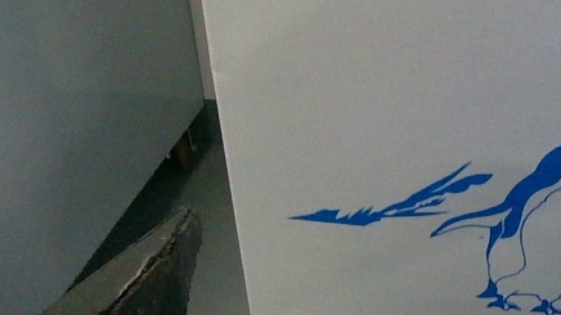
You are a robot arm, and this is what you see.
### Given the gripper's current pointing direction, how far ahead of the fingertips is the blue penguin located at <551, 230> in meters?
0.138 m

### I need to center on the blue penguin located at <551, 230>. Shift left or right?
Right

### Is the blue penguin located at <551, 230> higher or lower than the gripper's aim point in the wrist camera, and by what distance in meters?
Down 0.125 m

